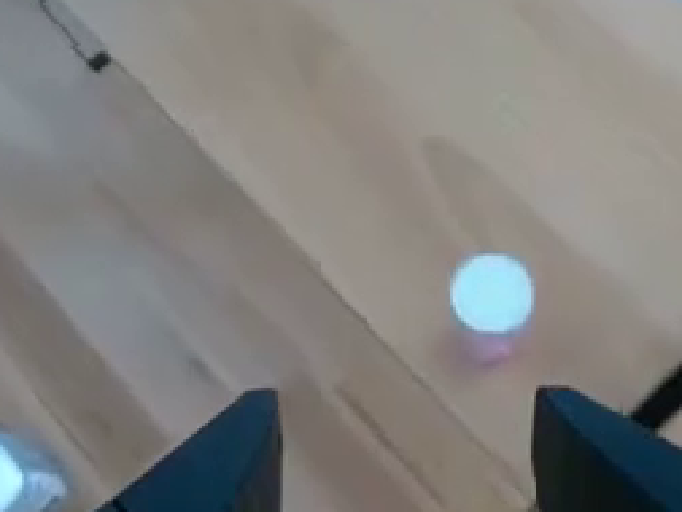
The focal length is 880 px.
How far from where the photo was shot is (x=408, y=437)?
1.589 ft

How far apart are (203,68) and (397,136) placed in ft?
0.317

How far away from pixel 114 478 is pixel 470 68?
0.302 metres

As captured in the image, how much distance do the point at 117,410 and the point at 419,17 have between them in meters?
0.283

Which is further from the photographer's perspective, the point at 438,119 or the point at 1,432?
the point at 1,432

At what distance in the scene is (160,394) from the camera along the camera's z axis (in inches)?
20.06

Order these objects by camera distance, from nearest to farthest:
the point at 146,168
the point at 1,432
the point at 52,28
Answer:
the point at 1,432
the point at 146,168
the point at 52,28

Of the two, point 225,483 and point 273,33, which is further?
point 273,33

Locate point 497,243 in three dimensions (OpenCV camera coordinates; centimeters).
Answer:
(6.3, -0.5, 35.3)

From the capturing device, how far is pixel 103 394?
1.686 feet

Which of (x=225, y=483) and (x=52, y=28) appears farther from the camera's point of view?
(x=52, y=28)

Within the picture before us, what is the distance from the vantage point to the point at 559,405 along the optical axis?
10.0 cm

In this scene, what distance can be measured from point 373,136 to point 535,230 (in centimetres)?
8.0

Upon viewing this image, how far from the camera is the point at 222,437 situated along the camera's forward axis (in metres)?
0.089

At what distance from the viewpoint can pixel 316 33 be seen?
1.306ft

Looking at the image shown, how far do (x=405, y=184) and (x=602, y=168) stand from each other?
8.0 centimetres

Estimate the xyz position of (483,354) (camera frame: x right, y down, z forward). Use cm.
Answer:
(5.3, 3.7, 32.6)

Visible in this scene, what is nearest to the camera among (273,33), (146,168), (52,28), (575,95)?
(575,95)

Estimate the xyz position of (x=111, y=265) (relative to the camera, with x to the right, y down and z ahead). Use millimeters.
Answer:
(-142, 6, 541)

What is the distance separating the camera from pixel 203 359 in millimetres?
514

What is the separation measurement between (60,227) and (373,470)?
0.818ft

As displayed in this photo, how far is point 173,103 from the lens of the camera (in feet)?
1.299

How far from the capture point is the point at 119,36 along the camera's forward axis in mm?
413
